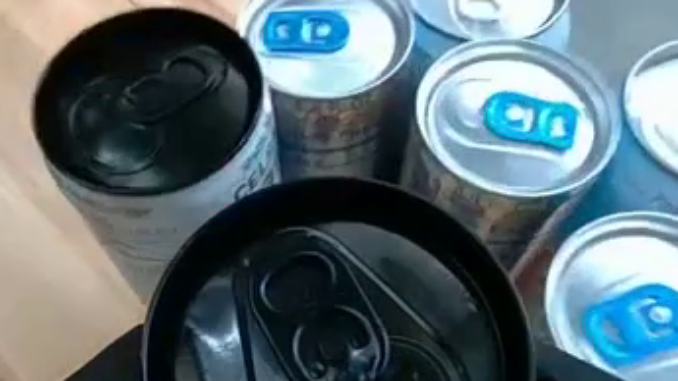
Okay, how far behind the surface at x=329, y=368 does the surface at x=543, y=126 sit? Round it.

0.08 m

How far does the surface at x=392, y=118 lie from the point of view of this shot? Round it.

0.20 m

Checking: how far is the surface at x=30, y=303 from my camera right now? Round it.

0.33 m

